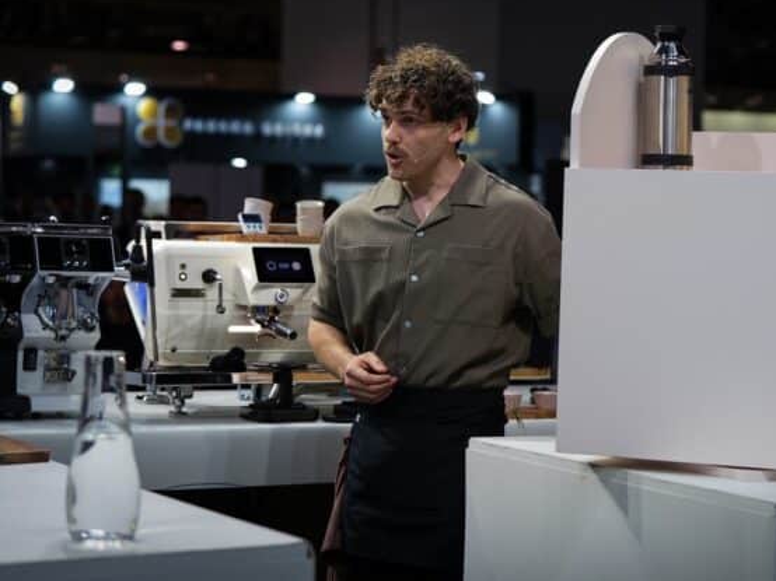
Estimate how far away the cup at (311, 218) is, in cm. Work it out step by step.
Endpoints: (310, 199), (310, 236)
Actual span ≈ 9.7 cm
Span in pixels = 236 - 199 = 37 px
Focal length ≈ 2040 px
Distance = focal length · actual span / span in pixels = 2040 · 9.7 / 37 = 534.8 cm
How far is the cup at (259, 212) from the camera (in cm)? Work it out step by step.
Endpoints: (256, 197), (256, 232)
Actual span ≈ 9.2 cm
Span in pixels = 232 - 197 = 35 px
Distance = focal length · actual span / span in pixels = 2040 · 9.2 / 35 = 536.2 cm
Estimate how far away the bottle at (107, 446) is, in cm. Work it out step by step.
Endpoints: (104, 350), (102, 543)
Actual span ≈ 28.3 cm
Span in pixels = √((104 - 102)² + (543 - 350)²) = 193 px
Distance = focal length · actual span / span in pixels = 2040 · 28.3 / 193 = 299.1 cm
